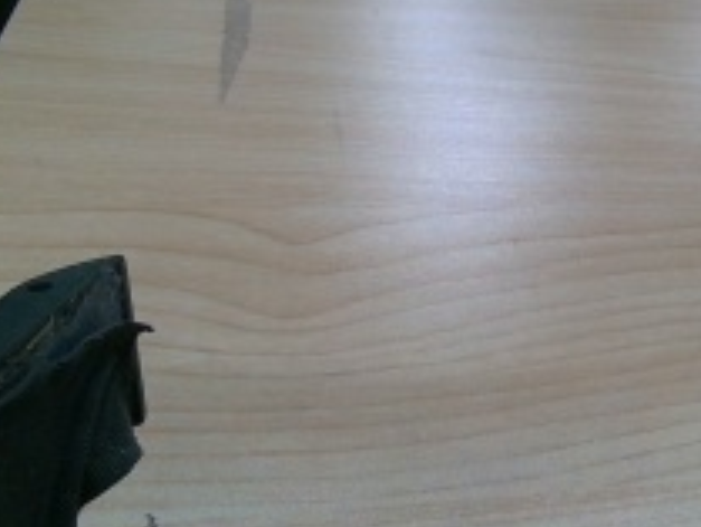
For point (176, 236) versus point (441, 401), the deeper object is point (176, 236).
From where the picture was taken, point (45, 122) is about 21.7 centimeters away.
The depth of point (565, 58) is 27.3 centimeters.
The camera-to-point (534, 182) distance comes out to 21.2 centimeters.
